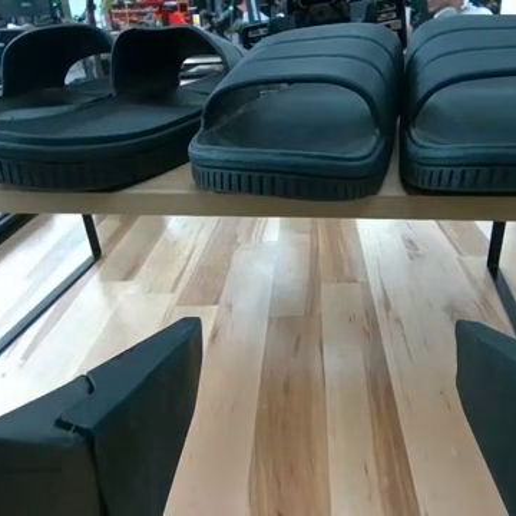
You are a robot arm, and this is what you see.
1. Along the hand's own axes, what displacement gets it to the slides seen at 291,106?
left: 0.012 meters, up: 0.049 meters, forward: 0.156 meters
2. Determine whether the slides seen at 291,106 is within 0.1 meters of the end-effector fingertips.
no
